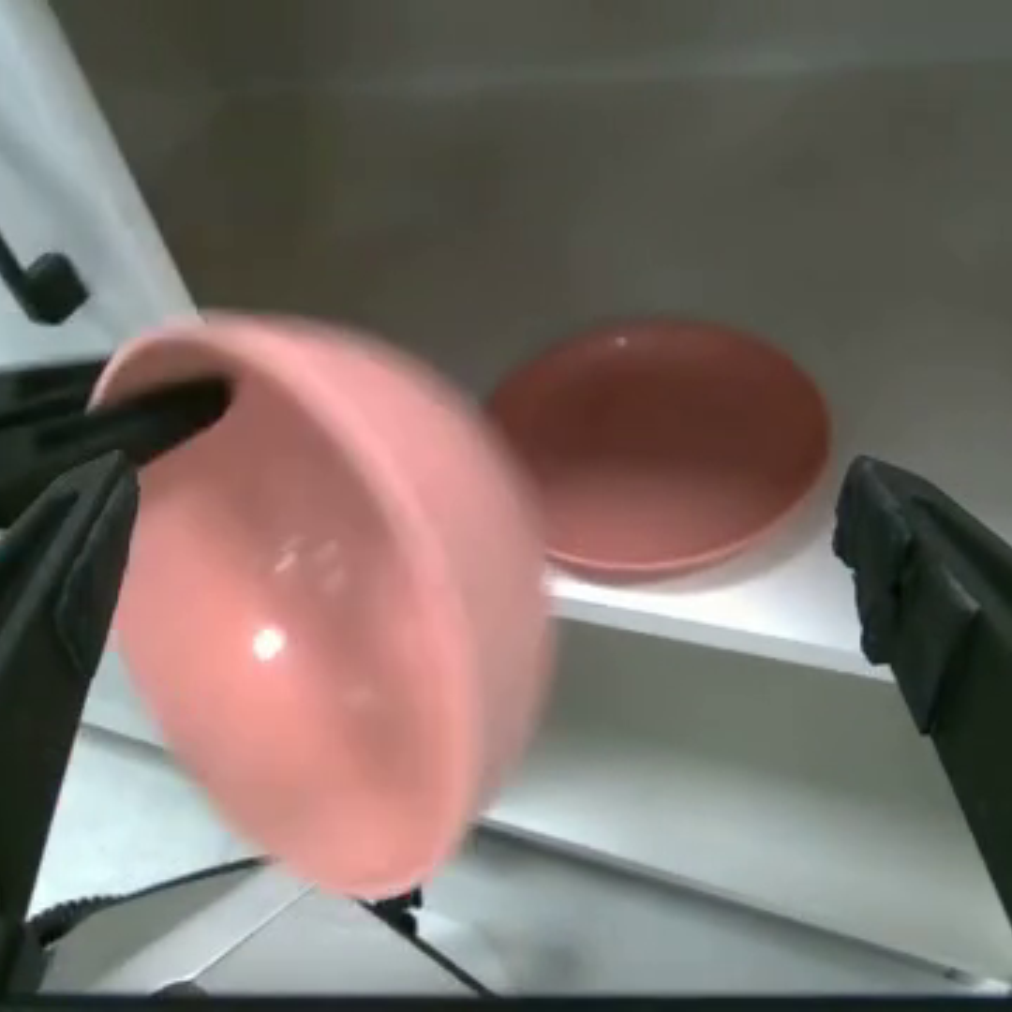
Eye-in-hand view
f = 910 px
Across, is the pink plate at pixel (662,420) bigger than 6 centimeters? Yes
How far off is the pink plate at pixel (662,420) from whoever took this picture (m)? About 0.42 meters
